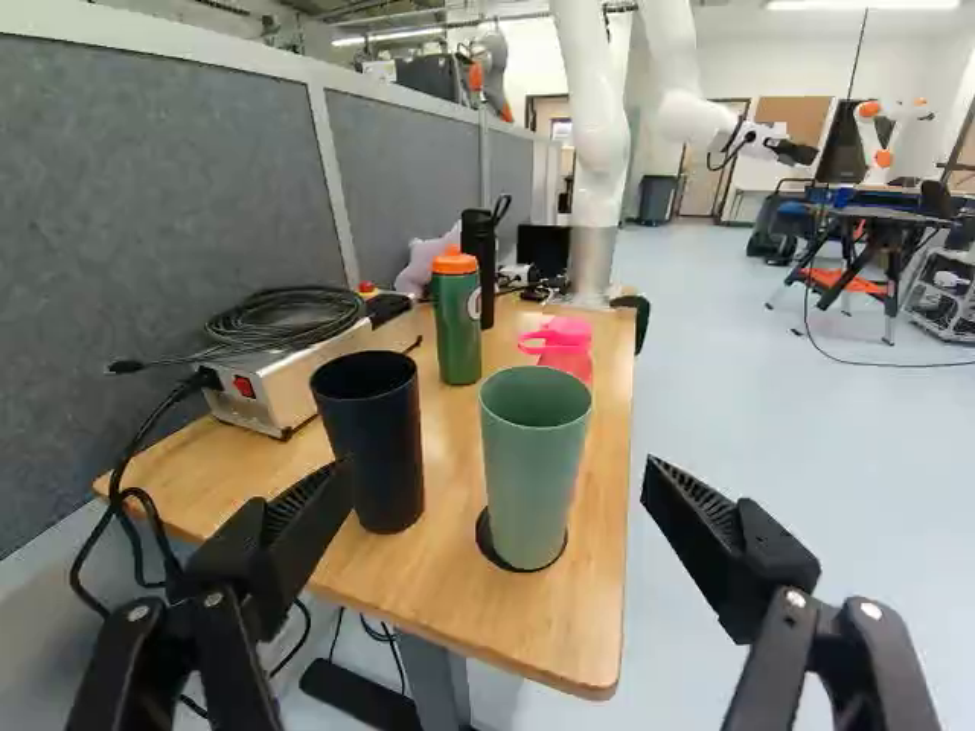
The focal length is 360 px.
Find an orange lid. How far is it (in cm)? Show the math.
Location: (451, 262)
Opposite edges: (434, 258), (476, 258)
Size in the image = 476 − 434 = 42 px
Actual size ≈ 5.9 cm
Distance from the camera = focal length × actual size / size in the image = 360 × 5.9 / 42 = 50.6 cm
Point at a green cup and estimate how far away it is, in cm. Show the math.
Location: (537, 407)
Opposite edges: (535, 366), (535, 568)
Size in the image = 568 − 366 = 202 px
Actual size ≈ 18.0 cm
Distance from the camera = focal length × actual size / size in the image = 360 × 18.0 / 202 = 32.1 cm
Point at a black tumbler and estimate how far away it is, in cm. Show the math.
Location: (384, 491)
Opposite edges: (354, 353), (415, 521)
Size in the image = √((415 − 354)² + (521 − 353)²) = 179 px
Actual size ≈ 17.5 cm
Distance from the camera = focal length × actual size / size in the image = 360 × 17.5 / 179 = 35.2 cm
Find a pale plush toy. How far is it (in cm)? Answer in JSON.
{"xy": [412, 274], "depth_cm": 97.5}
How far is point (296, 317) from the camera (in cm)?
57.9
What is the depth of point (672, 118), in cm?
77.3
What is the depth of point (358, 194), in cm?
81.8
